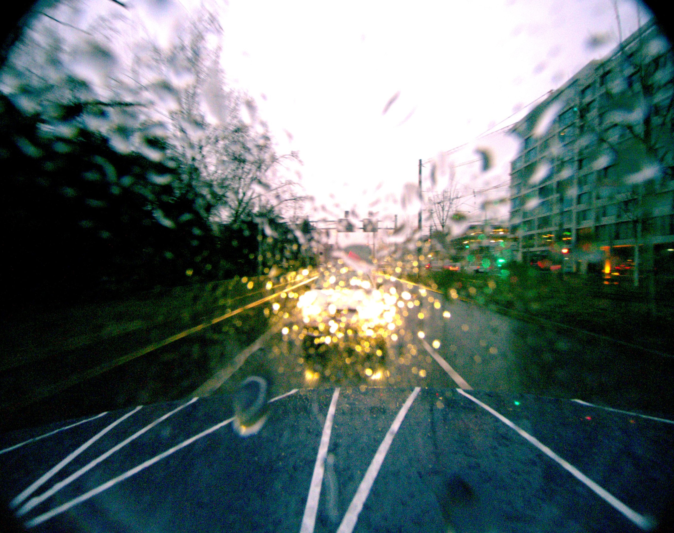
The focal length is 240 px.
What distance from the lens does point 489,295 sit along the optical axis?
34.9 feet

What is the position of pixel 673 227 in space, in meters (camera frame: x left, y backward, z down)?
(-39.48, -27.85, -4.87)

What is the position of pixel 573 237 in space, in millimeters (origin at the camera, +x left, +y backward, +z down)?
(-39549, -39812, -5333)

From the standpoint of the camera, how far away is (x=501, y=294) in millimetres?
11017

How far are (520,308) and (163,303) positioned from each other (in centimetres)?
1026

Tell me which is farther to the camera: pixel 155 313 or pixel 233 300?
pixel 233 300

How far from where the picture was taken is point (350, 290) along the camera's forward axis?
21.1 ft

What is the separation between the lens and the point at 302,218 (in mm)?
33341

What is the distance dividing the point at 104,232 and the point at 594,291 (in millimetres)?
19691

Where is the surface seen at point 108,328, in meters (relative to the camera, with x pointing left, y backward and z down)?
(4.41, -4.55, 1.14)

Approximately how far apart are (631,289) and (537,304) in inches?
391

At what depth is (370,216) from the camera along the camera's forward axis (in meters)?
30.1

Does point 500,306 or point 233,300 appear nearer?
point 500,306

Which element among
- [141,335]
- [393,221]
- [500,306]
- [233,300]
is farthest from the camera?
[393,221]

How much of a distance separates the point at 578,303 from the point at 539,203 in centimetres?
5524

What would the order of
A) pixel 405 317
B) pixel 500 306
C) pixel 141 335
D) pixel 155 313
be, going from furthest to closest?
1. pixel 500 306
2. pixel 405 317
3. pixel 155 313
4. pixel 141 335

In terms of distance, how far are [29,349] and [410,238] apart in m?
24.8

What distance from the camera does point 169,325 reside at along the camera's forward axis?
614cm

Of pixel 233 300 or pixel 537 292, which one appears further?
pixel 537 292

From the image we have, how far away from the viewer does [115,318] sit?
4.67m

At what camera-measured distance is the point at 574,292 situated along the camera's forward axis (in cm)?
1113

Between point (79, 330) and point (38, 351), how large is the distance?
0.57 m

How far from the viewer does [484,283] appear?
16.2 meters
